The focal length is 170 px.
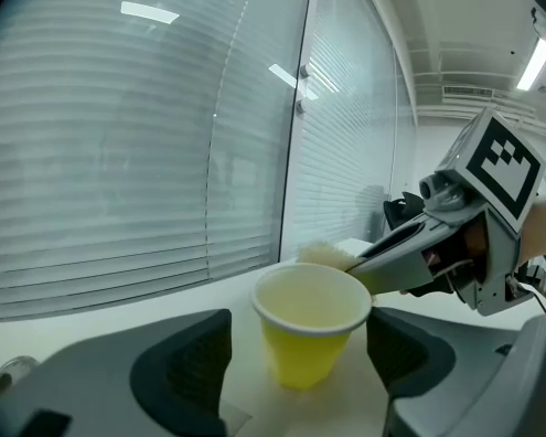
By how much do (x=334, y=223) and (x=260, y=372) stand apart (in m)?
0.508

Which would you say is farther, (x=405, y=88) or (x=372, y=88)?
(x=405, y=88)

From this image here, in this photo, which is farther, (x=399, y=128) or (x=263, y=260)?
(x=399, y=128)

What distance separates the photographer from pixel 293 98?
1.076 feet

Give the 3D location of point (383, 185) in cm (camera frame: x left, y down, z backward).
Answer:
(-66.7, -20.9, -87.3)

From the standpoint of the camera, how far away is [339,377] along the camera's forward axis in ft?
0.309

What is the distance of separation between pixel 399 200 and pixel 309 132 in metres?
0.794

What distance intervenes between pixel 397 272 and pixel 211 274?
0.293m

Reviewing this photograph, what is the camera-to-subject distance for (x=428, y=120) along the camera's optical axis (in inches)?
76.34

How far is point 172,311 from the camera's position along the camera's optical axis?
0.156 metres

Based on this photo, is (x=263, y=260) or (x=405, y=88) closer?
(x=263, y=260)

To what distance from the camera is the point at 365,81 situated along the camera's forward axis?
524mm

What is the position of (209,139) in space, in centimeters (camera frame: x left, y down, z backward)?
(10.2, -12.3, -24.6)

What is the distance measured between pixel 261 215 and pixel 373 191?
2.290 ft

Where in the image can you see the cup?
(304, 333)

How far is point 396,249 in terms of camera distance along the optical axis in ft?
0.341

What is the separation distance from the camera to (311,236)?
46.8 cm

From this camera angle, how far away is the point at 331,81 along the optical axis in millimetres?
388
